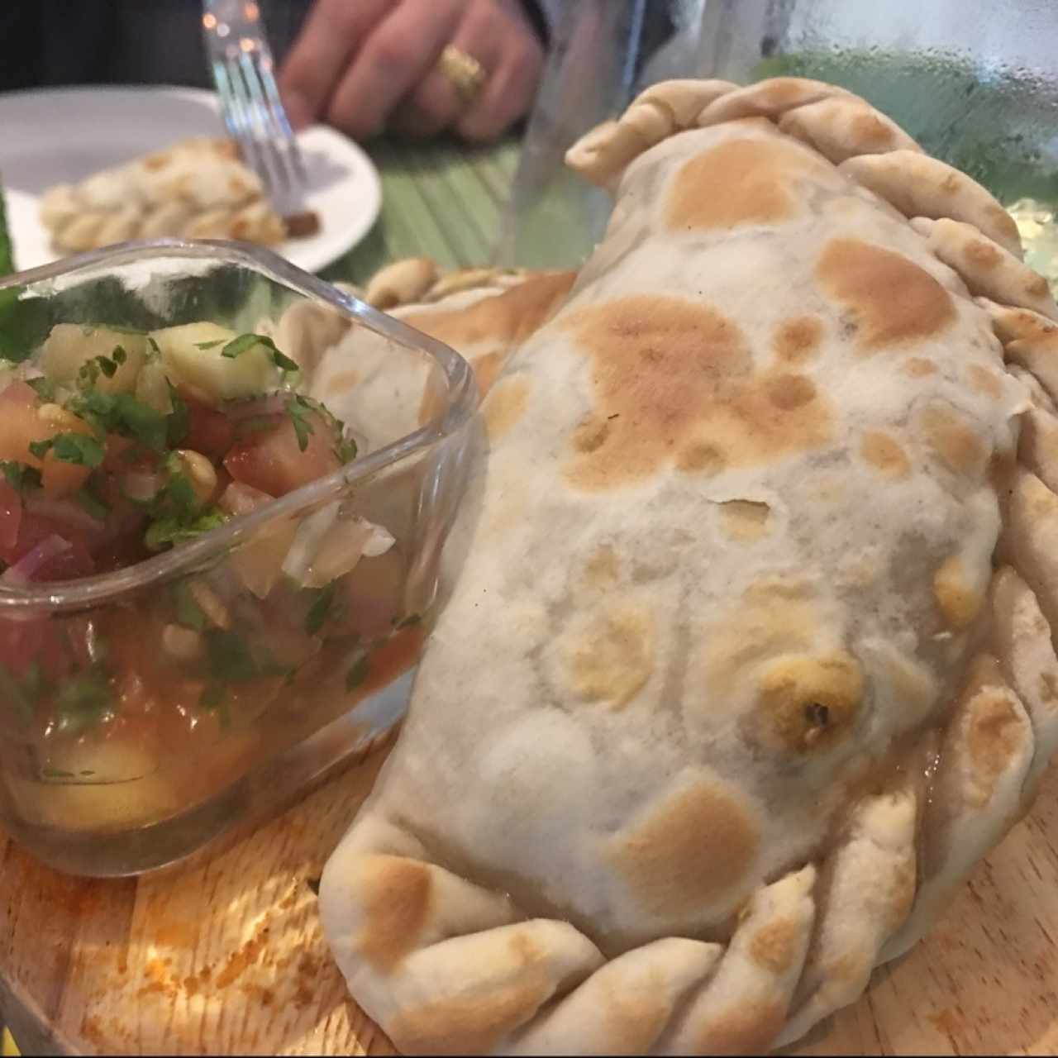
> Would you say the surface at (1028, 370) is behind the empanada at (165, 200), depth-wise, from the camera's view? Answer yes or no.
No
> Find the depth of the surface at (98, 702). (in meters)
Approx. 0.494m
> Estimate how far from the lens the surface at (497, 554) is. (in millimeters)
Approx. 502mm
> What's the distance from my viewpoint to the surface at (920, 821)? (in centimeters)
Approx. 47.7cm
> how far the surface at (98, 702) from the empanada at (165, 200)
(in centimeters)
Approx. 42.4cm
